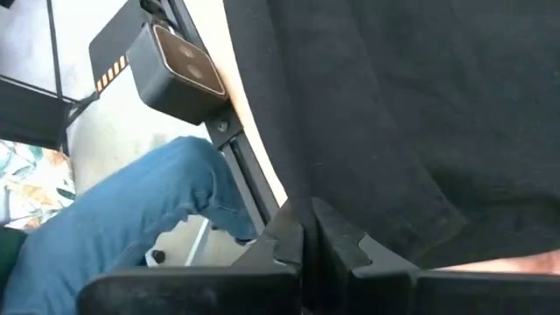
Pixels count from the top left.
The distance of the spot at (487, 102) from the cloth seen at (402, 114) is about 38 millimetres.
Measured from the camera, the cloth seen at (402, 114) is 149 millimetres away.
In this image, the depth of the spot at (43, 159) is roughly 1522 millimetres.
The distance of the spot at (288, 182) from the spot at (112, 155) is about 1523 millimetres.
